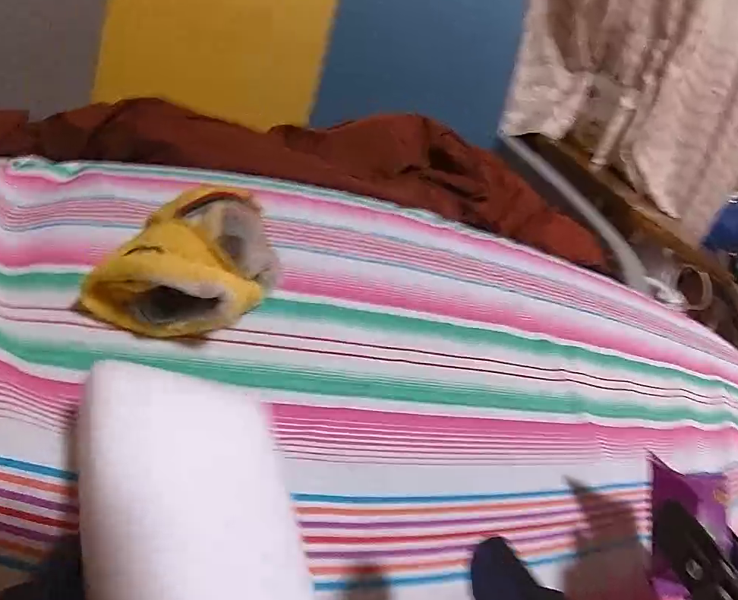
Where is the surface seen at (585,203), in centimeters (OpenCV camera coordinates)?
(36.4, -17.6, 71.6)

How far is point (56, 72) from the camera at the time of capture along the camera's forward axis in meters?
0.606

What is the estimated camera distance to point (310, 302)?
222 mm

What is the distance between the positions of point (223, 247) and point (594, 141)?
115.4 centimetres

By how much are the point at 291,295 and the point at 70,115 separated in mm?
241

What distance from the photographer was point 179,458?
10.8cm

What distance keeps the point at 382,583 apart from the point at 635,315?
0.379 metres

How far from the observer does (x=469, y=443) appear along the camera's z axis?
18.9 cm

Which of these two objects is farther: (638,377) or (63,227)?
(638,377)

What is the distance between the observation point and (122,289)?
0.508 feet

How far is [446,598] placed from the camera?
12.8 cm

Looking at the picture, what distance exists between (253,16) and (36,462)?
0.777 meters

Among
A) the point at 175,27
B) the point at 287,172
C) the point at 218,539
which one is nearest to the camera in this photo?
the point at 218,539

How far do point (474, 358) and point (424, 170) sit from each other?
0.319 m

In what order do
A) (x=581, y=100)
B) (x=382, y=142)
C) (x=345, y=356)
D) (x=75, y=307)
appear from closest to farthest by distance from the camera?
(x=75, y=307), (x=345, y=356), (x=382, y=142), (x=581, y=100)

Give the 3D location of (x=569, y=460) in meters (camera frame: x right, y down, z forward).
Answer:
(0.102, 0.072, 0.206)

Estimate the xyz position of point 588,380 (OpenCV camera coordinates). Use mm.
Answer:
(139, 43, 269)

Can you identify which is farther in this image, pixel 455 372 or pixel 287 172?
pixel 287 172

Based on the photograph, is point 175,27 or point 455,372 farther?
point 175,27

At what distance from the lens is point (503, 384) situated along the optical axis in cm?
22.9

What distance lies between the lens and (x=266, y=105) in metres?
0.749

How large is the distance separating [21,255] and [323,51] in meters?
0.692

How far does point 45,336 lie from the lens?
0.147 meters
